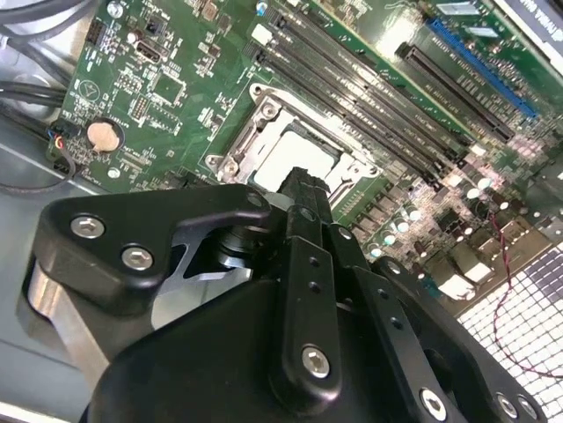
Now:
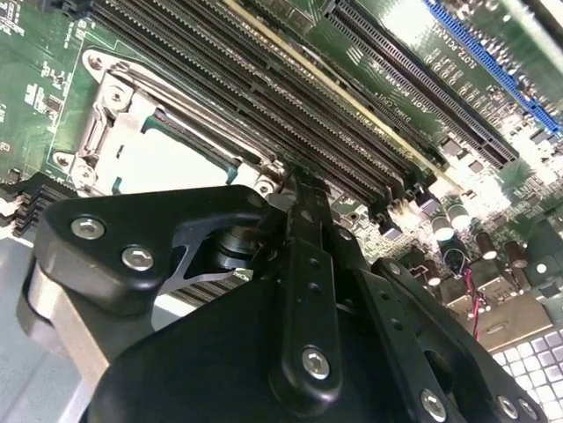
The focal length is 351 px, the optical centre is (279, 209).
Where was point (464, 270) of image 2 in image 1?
[489, 216]
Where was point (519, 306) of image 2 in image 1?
[526, 241]
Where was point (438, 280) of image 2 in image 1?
[470, 230]
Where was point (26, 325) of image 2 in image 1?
on the gripper
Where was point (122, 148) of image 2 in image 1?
[263, 147]
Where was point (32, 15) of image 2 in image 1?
[222, 64]
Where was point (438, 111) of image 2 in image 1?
[465, 111]
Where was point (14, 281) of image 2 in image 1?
hidden
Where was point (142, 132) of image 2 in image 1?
[281, 135]
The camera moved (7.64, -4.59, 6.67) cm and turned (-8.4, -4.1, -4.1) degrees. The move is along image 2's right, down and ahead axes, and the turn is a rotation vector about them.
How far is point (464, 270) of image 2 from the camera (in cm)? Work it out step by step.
Match in image 1: (489, 216)
Lens distortion: small
With the camera's turn undone = (489, 216) rotated by (8.4, 4.1, 4.1) degrees = (527, 180)
Shift in y = 180 - 270 = -90 px
Pixels from centre = 180 - 209 = -29 px
Depth = (focal length * move down - pixels from centre * move ahead) / shift = (351 * (-4.59) - (-29) * 6.67) / (-90) = (-1611.09 - (-193.43)) / (-90) = -1417.66 / (-90) = 15.8 cm
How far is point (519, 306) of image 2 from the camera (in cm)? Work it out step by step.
Match in image 1: (526, 241)
Lens distortion: small
With the camera's turn undone = (526, 241) rotated by (8.4, 4.1, 4.1) degrees = (563, 209)
Shift in y = 209 - 306 = -97 px
Pixels from centre = 209 - 209 = 0 px
Depth = (focal length * move down - pixels from centre * move ahead) / shift = (351 * (-4.59) - 0 * 6.67) / (-97) = (-1611.09 - 0) / (-97) = -1611.09 / (-97) = 16.6 cm
